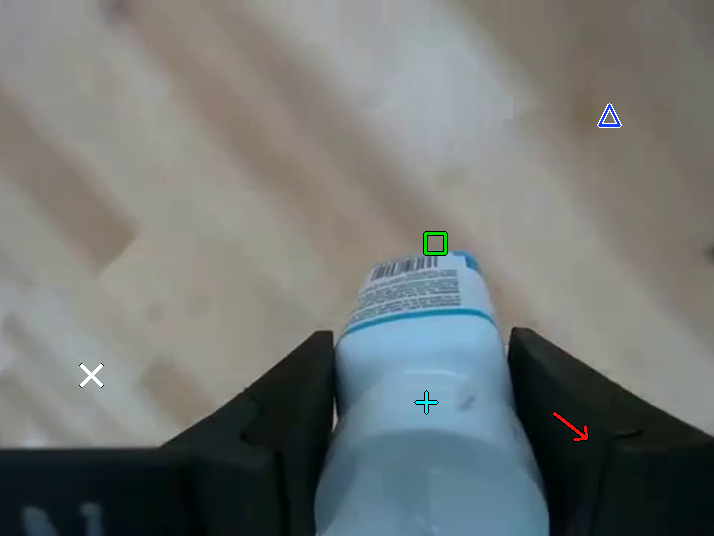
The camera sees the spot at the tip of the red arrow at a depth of 6.4 cm.
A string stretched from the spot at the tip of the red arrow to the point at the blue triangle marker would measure 31.2 cm.
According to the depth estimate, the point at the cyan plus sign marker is 8.0 cm from the camera.
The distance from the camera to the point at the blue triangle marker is 31.6 cm.
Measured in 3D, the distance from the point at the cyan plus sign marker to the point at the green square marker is 26.0 cm.
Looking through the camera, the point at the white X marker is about 36.2 cm away.
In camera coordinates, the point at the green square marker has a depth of 33.4 cm.
